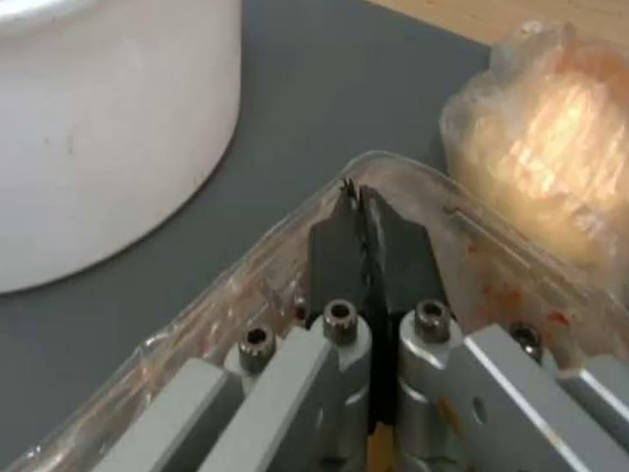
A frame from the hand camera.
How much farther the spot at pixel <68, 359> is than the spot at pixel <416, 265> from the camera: 58 mm.
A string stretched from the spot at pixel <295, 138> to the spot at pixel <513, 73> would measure 113 mm.
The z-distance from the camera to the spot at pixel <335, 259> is 113 mm.
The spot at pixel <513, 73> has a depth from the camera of 163 mm.
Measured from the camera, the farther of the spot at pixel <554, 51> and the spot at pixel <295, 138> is the spot at pixel <295, 138>.
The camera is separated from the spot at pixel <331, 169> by 214 mm.
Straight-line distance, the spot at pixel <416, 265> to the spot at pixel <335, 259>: 21 mm.
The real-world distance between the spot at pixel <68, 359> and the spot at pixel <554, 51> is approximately 208 mm.
